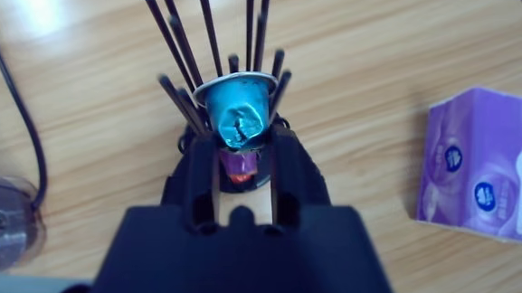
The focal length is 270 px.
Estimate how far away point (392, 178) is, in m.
0.282
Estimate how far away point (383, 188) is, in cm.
28.1
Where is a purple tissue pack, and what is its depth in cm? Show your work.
Position in the image: (477, 163)
Opposite edges: (468, 229), (484, 88)
Size in the image = √((484 - 468)² + (229 - 88)²) = 142 px
Real size ≈ 12.0 cm
Depth = focal length × real size / size in the image = 270 × 12.0 / 142 = 22.8 cm
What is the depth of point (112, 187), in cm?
28.5
